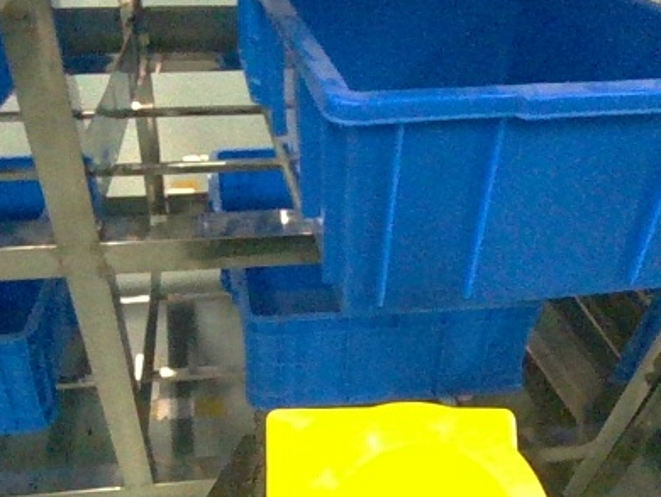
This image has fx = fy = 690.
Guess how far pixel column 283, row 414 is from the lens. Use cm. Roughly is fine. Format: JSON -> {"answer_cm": 8}
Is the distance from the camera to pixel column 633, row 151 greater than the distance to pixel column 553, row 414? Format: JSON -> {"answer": false}
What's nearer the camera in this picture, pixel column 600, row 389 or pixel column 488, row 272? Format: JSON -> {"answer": "pixel column 488, row 272"}
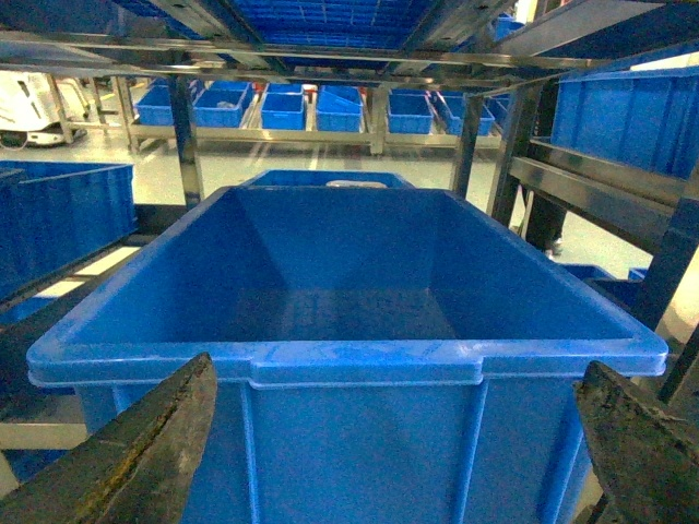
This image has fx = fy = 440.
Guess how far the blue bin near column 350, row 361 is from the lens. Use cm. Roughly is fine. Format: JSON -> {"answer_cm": 22}
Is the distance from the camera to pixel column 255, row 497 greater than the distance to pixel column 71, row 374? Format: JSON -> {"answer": true}
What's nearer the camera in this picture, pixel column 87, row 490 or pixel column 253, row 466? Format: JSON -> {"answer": "pixel column 87, row 490"}
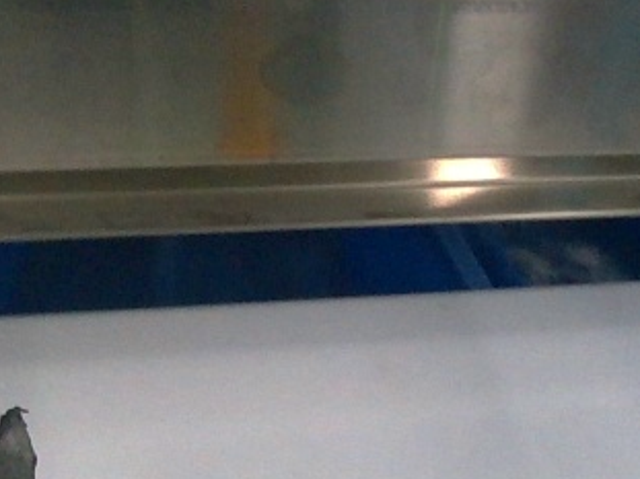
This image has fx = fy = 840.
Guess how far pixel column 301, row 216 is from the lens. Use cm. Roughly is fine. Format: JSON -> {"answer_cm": 35}
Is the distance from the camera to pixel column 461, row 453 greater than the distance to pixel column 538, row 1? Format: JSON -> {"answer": true}
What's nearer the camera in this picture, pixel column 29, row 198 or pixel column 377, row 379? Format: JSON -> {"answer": "pixel column 29, row 198"}
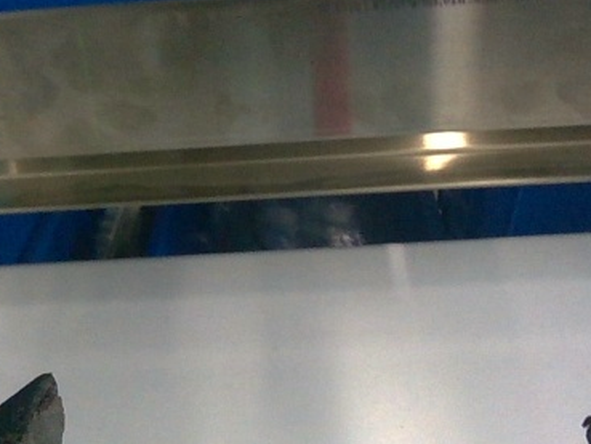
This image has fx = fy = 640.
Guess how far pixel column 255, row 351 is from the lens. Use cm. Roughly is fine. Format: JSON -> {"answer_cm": 35}
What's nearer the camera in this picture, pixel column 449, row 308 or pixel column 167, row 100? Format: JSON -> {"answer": "pixel column 167, row 100"}
